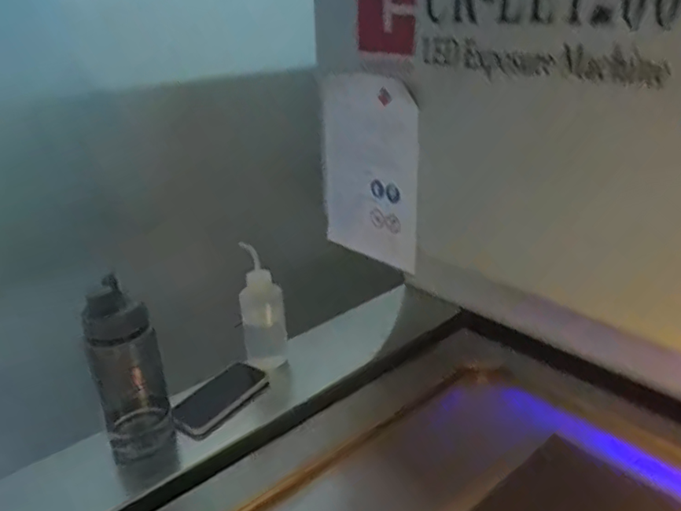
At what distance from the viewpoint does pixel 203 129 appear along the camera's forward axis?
1.004 metres

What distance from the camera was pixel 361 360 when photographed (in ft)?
3.584

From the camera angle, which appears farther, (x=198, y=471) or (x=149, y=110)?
(x=149, y=110)

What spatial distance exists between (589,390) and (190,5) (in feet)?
2.972

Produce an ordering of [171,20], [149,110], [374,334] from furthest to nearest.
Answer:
1. [374,334]
2. [149,110]
3. [171,20]

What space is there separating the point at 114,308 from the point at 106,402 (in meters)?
0.150

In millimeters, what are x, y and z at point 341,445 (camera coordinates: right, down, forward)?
(2, 290, 866)

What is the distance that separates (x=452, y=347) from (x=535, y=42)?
599 millimetres

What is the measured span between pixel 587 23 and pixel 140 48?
50.8 centimetres

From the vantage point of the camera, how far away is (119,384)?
794 millimetres

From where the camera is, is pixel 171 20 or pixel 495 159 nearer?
pixel 171 20

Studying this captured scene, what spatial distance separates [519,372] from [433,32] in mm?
630

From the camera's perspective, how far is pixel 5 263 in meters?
0.998

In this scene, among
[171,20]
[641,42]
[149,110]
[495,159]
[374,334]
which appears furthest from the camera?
[374,334]

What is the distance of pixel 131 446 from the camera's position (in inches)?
32.50

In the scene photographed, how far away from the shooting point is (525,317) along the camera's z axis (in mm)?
947

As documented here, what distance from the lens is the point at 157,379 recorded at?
0.823 m

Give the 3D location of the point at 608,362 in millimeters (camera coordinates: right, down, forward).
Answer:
(421, 167, 892)

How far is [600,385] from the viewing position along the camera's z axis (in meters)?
1.043

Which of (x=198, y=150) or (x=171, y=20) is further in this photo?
(x=198, y=150)

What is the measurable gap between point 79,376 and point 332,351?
455mm

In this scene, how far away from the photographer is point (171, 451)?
0.841m

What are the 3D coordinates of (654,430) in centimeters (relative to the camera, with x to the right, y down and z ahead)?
(53.5, 29.8, 96.6)
